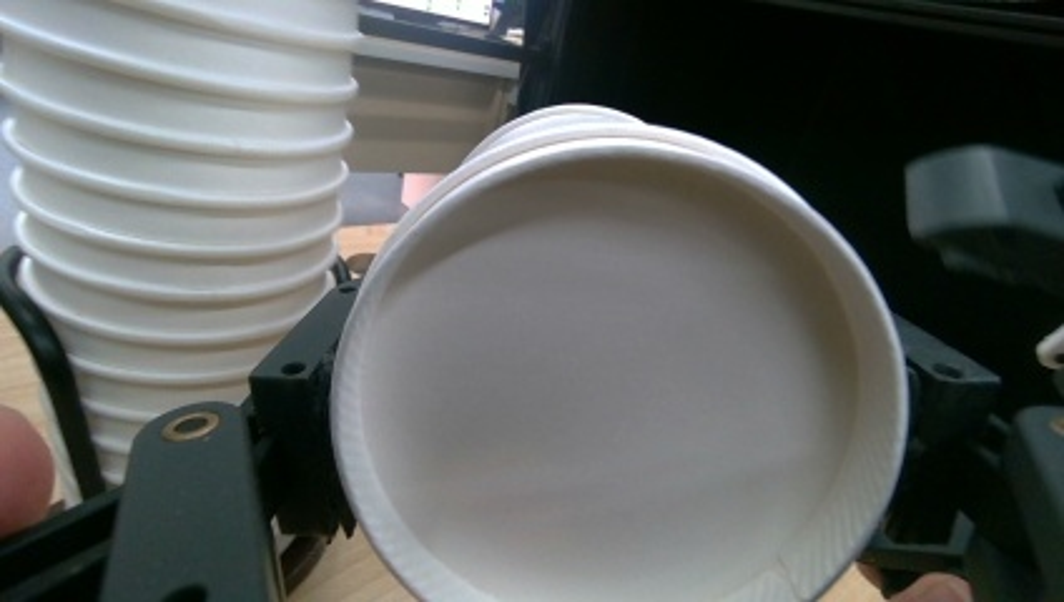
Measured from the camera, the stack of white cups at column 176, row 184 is 0.133 meters away.
